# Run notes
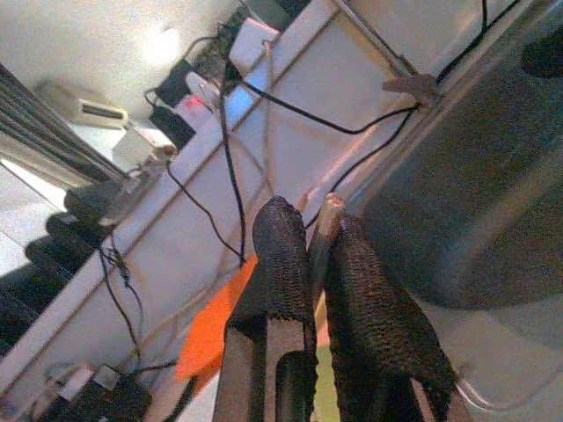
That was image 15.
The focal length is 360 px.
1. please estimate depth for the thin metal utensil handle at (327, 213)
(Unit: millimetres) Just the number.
82
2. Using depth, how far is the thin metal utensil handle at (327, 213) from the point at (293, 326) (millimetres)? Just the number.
30
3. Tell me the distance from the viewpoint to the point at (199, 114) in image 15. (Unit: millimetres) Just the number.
588
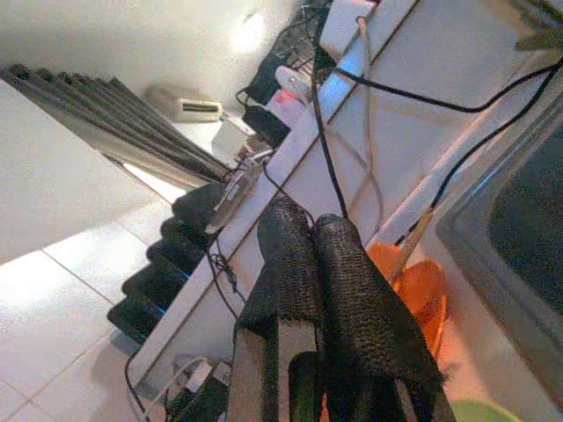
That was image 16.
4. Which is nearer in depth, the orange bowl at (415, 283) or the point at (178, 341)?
orange bowl at (415, 283)
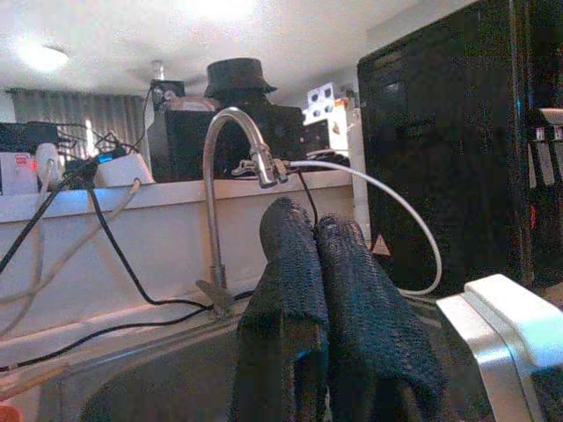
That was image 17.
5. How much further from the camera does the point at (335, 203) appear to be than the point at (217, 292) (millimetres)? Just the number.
254
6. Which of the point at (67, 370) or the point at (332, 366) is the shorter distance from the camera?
point at (332, 366)
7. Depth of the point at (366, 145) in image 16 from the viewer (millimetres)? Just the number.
503
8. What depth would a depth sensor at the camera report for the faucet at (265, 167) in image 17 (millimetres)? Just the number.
442
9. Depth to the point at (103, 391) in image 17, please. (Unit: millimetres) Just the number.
429
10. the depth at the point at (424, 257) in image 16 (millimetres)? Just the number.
438
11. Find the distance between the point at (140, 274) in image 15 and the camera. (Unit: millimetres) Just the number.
592
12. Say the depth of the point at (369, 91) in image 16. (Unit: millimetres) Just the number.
476
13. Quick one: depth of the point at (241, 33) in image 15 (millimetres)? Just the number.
497
